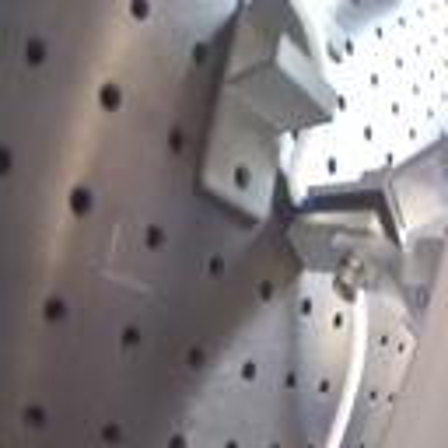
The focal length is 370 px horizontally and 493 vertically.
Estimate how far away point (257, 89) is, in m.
0.118
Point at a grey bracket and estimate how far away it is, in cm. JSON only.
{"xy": [271, 89], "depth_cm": 11.6}
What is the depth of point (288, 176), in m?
0.140
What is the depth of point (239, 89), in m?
0.122
